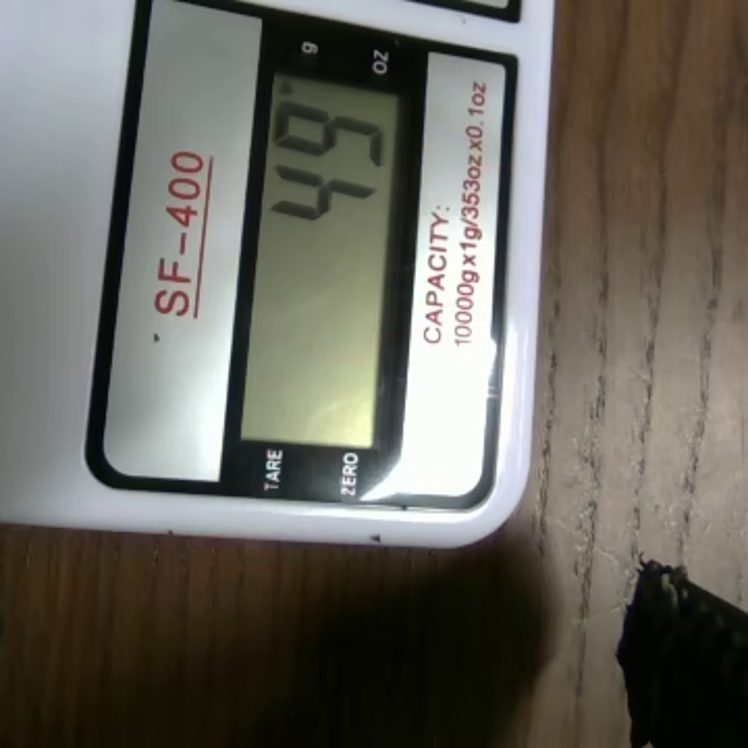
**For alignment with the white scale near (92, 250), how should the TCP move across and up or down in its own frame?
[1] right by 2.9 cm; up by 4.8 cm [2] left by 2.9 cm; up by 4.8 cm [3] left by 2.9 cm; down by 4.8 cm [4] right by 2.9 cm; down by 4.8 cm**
2

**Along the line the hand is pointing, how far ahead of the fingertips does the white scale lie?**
1.7 cm.

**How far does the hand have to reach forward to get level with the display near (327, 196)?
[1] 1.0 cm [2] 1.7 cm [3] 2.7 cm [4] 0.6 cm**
3

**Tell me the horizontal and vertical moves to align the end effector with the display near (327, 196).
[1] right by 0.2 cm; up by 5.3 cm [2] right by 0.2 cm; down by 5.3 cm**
1

